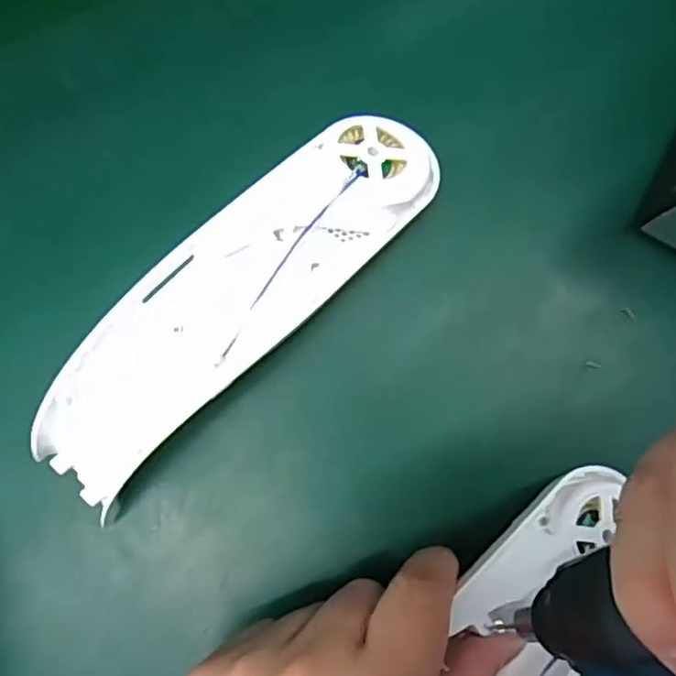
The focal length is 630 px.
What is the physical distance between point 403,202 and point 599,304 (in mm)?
97

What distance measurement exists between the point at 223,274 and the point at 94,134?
114 millimetres

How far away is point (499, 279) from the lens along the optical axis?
268 millimetres

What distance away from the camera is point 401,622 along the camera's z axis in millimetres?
188

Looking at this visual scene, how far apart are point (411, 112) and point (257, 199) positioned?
0.10 meters

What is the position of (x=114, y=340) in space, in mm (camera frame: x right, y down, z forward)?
(-79, 1, 222)

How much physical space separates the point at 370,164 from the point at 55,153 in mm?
154

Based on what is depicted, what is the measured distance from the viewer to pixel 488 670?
209mm

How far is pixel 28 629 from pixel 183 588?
0.212 feet

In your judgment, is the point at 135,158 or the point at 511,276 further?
the point at 135,158

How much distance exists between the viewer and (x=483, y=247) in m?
0.27

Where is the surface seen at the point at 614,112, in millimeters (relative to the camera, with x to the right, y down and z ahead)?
(124, -102, 282)

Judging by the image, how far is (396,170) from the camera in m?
0.24

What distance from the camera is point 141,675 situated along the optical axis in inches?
9.75

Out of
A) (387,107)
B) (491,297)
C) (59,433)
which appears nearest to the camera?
(59,433)

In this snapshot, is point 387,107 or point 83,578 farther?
point 387,107

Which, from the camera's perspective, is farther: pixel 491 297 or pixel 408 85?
pixel 408 85

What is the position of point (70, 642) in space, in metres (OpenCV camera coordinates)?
(-0.106, 0.121, 0.249)

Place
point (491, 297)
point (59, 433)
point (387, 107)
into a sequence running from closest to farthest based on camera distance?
point (59, 433) → point (491, 297) → point (387, 107)

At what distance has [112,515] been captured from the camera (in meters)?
0.25

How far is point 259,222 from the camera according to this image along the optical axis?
0.24 metres

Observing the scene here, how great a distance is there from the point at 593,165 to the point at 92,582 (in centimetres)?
27.6

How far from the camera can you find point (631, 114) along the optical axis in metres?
0.28
